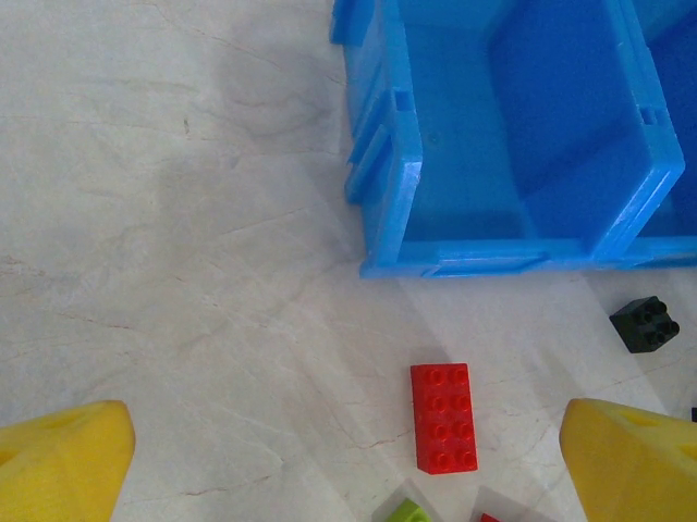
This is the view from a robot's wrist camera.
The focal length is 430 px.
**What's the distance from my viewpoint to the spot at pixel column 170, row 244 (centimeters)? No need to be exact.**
Roughly 27 cm.

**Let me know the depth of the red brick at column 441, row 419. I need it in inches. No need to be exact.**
That's 10 in.

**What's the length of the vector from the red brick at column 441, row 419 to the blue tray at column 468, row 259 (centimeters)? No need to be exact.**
Close to 10 cm.

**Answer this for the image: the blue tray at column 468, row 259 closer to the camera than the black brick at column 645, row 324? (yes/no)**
Yes.

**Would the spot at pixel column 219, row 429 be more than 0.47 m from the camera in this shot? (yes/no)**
No.

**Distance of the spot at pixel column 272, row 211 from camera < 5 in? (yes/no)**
No.

